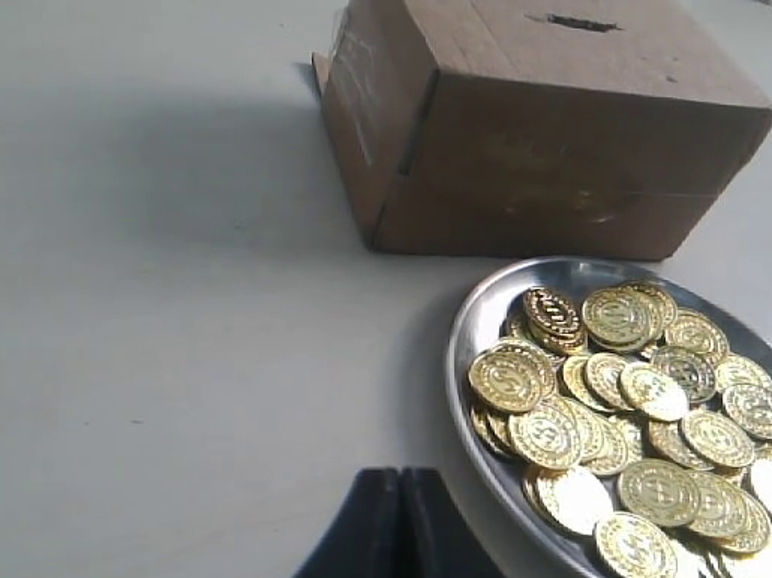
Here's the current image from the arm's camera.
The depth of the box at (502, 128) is 338 mm.
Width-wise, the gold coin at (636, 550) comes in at 34 mm.
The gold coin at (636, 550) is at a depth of 288 mm.
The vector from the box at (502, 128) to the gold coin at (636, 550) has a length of 190 mm.
